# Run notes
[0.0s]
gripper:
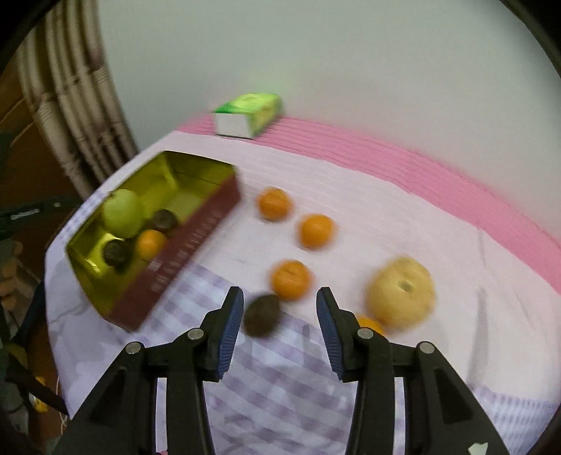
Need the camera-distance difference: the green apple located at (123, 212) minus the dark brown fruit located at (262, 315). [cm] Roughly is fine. 6
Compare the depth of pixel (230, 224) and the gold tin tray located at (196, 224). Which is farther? pixel (230, 224)
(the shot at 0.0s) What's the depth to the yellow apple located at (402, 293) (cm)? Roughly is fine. 16
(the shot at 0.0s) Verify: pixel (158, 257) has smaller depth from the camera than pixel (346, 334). no
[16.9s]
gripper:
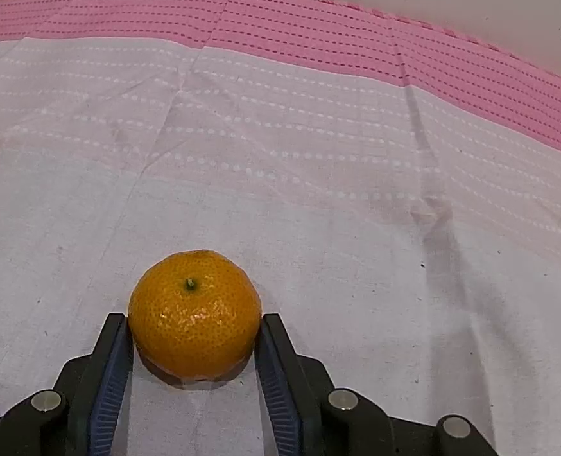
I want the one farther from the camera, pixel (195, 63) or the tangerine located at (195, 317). pixel (195, 63)
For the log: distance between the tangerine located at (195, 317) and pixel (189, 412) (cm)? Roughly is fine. 3
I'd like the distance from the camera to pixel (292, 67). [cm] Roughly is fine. 25
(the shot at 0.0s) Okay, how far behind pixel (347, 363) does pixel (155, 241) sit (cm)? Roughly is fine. 15
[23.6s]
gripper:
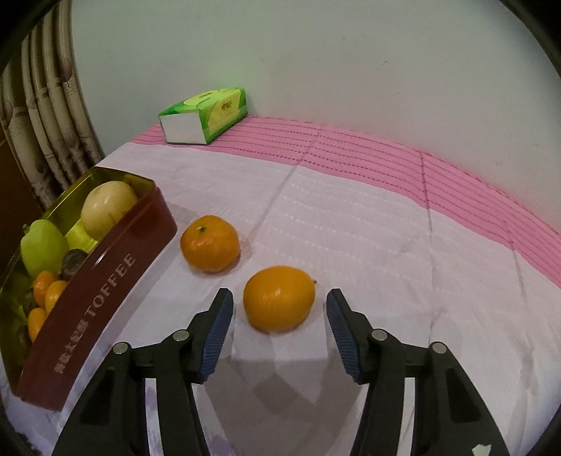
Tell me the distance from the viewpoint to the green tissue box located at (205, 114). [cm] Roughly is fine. 26
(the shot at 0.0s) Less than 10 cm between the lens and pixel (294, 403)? no
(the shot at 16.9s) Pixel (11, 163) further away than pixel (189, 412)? yes
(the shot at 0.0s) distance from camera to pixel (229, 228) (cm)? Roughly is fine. 26
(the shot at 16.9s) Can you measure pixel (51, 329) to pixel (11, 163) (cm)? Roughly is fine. 10
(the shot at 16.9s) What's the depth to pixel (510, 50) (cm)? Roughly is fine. 35
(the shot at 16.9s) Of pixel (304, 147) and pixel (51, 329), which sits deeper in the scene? pixel (304, 147)
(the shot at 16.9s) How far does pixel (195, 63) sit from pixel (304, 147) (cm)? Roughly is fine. 10
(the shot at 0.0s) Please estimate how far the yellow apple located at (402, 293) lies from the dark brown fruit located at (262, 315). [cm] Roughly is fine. 12
